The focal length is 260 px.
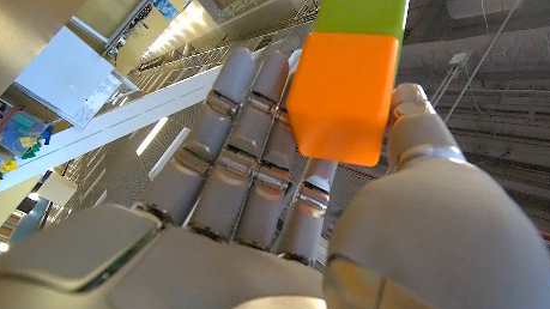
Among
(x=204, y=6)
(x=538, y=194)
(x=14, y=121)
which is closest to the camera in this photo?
(x=538, y=194)

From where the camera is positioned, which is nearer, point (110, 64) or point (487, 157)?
point (487, 157)

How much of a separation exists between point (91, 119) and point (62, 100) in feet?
1.49

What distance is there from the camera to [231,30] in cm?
820.5

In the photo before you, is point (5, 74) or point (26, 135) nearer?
point (5, 74)

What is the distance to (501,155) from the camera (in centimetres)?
265.9

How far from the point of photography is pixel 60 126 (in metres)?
4.37

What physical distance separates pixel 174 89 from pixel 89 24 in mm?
1296

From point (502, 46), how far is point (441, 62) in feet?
1.84

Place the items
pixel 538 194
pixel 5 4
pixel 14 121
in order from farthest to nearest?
pixel 14 121
pixel 538 194
pixel 5 4

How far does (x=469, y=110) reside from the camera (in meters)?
3.17

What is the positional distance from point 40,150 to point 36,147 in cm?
36.1

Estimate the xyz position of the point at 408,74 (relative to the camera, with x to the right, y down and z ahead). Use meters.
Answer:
(1.613, -0.874, 3.191)

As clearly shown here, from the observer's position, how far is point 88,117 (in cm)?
428.1

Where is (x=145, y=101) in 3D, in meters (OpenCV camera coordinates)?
(-2.091, -0.774, 4.621)

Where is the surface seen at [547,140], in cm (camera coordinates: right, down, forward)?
(269.1, -12.3, 245.5)

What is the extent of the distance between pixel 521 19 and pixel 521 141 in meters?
1.69

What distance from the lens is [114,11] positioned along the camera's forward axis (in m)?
4.22

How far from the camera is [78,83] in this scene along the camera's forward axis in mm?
3982

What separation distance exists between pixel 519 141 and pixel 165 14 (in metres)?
5.31

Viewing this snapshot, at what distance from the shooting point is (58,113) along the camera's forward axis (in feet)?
13.14

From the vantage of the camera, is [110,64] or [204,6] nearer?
[110,64]

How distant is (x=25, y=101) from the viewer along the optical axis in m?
4.04
